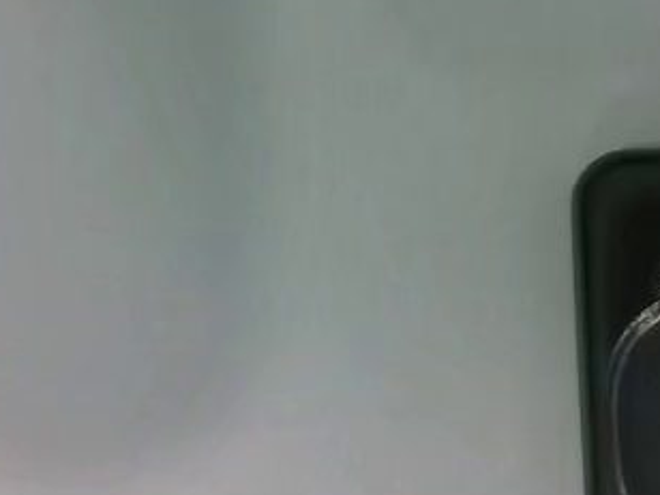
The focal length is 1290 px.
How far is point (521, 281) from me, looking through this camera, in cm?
24.5
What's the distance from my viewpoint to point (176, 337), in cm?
25.3
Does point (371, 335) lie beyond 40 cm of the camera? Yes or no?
no
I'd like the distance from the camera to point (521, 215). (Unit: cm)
24.5
